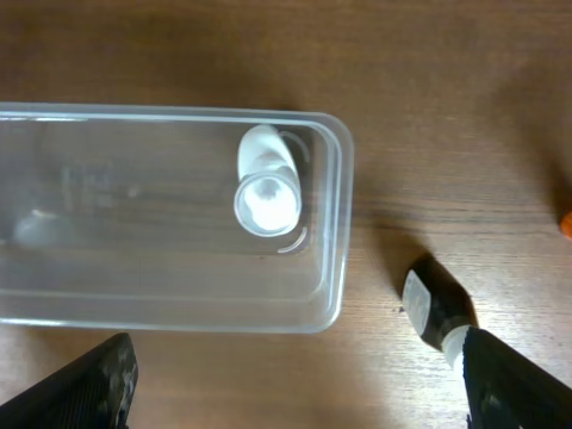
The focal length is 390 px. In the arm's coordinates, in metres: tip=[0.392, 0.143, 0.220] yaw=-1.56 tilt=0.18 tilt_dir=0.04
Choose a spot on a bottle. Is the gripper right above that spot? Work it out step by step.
Bottle: at (268, 194)
Going straight down, the gripper lands at: (287, 226)
Offset right in the image ≈ -0.010 m
Offset up in the image ≈ 0.018 m
Image right, in the arm's axes = (cos(yaw), sin(yaw)) = (cos(-1.56), sin(-1.56)) = (0.011, -1.000)
Image up, in the arm's axes = (-sin(yaw), cos(yaw)) = (1.000, 0.011)
Move = offset right × image right + offset up × image up = -0.010 × (0.011, -1.000) + 0.018 × (1.000, 0.011) = (0.018, 0.010) m
Target = tip + move = (0.392, 0.143) + (0.018, 0.010) = (0.410, 0.153) m
Distance to move = √(0.018² + 0.010²) = 0.021 m
Lined up (within 0.02 m)? 0.021 ≥ 0.02, so no
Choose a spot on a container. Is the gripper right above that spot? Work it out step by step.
Container: at (49, 286)
Going straight down, the gripper lands at: (287, 226)
Offset right in the image ≈ -0.215 m
Offset up in the image ≈ -0.093 m
Image right, in the arm's axes = (cos(yaw), sin(yaw)) = (cos(-1.56), sin(-1.56)) = (0.011, -1.000)
Image up, in the arm's axes = (-sin(yaw), cos(yaw)) = (1.000, 0.011)
Move = offset right × image right + offset up × image up = -0.215 × (0.011, -1.000) + (-0.093) × (1.000, 0.011) = (-0.095, 0.214) m
Target = tip + move = (0.392, 0.143) + (-0.095, 0.214) = (0.297, 0.357) m
Distance to move = √((-0.095)² + 0.214²) = 0.234 m
Lined up (within 0.02 m)? 0.234 ≥ 0.02, so no
